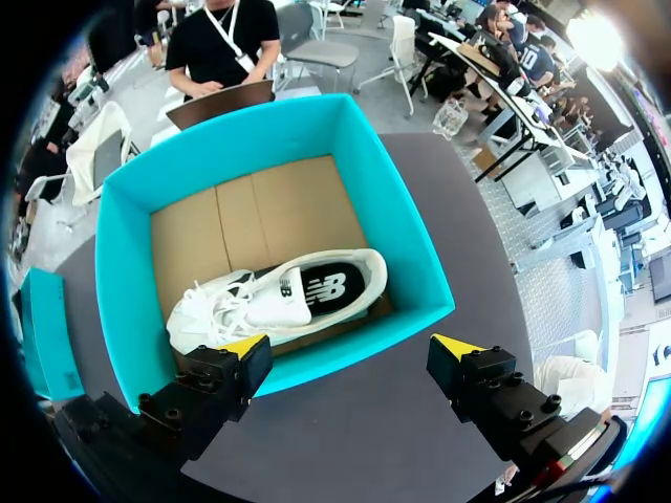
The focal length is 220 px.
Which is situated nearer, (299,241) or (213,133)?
(213,133)

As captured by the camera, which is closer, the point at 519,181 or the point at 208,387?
the point at 208,387

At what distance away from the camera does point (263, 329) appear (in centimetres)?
20.0

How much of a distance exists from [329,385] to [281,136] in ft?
1.20

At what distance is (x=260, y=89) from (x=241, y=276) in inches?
20.69

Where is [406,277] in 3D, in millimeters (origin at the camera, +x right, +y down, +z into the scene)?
(67, 23, 263)

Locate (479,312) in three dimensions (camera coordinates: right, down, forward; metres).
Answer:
(0.245, 0.105, 0.361)

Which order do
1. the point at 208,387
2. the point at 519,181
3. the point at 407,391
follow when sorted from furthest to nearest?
the point at 519,181, the point at 407,391, the point at 208,387

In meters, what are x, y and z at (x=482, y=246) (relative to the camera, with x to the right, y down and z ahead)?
(0.275, -0.023, 0.402)

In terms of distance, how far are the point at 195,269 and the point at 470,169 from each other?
6.387ft

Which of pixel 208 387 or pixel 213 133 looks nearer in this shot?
pixel 208 387

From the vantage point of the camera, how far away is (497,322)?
14.46 inches

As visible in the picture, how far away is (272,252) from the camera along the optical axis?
12.04 inches

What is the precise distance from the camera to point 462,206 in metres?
0.41

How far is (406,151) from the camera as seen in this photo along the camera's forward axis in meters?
0.42

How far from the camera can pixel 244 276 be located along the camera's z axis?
0.796 feet

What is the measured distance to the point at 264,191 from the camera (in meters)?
0.32

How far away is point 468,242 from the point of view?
15.54 inches

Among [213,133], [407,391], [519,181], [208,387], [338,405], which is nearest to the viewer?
[208,387]

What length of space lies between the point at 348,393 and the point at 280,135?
15.29 inches

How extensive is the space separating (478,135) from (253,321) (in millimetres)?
2501

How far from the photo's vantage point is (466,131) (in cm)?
171.7

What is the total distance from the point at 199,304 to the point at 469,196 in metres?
0.52
